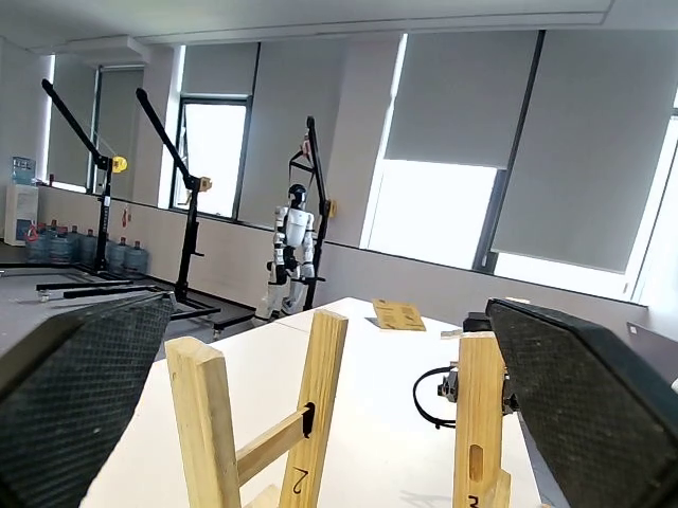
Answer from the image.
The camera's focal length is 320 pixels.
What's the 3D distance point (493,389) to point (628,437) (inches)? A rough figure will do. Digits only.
9
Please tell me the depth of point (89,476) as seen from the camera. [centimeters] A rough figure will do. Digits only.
6
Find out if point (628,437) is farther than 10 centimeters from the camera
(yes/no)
no
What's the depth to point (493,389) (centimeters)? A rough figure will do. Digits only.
26
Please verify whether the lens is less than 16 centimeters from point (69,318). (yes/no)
yes
